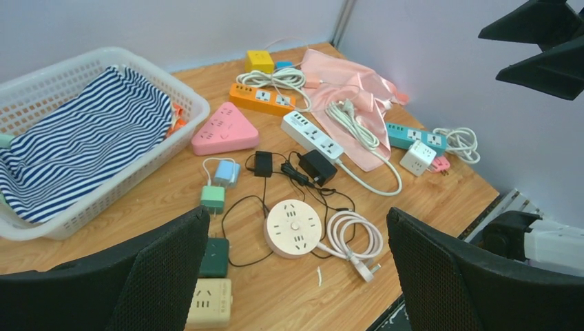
Looking at the gripper camera image, is the socket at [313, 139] wider than 120 mm? Return a boolean. False
From the socket at [313, 139] to the black adapter at [315, 165]: what is the 3D move in camera-relative left/right, up/down and forward/back? No need to be exact. 2 mm right, 58 mm down, 46 mm back
Looking at this image, is the black adapter narrow enough for a gripper whose fingers open to 20 mm? Return a boolean. False
